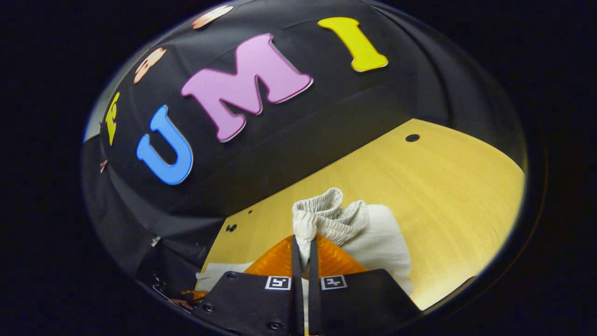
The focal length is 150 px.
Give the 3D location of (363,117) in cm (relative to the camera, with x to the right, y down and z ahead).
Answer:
(23.6, -22.6, 48.6)

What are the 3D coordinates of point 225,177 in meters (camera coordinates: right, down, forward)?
(-0.299, 0.027, 0.557)

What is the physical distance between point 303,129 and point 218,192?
1.566 ft

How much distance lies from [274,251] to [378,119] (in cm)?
59.6

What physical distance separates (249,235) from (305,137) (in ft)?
1.537

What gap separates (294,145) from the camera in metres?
0.518

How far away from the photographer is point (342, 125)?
1.626 ft

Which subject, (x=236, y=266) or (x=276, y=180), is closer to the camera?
(x=236, y=266)

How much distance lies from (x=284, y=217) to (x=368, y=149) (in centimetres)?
43.2

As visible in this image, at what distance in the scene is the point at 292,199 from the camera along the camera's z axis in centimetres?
56.3

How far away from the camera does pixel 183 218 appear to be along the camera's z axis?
0.607 metres

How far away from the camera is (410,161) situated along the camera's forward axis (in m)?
0.348

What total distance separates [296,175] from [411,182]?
42.0 cm

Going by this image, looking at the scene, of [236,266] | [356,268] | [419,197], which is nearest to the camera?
[356,268]

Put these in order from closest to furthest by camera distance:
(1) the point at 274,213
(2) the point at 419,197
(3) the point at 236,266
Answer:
(2) the point at 419,197, (3) the point at 236,266, (1) the point at 274,213

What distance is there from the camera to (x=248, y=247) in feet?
1.483

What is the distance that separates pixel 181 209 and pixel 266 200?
488 millimetres

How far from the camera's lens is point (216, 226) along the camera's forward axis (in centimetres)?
70.1

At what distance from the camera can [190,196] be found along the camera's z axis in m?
0.575

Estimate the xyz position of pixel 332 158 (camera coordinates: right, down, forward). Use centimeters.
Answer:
(13.1, -5.9, 57.2)

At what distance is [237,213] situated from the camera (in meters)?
0.724

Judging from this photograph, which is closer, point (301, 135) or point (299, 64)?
point (299, 64)

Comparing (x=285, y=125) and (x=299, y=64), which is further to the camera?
(x=285, y=125)
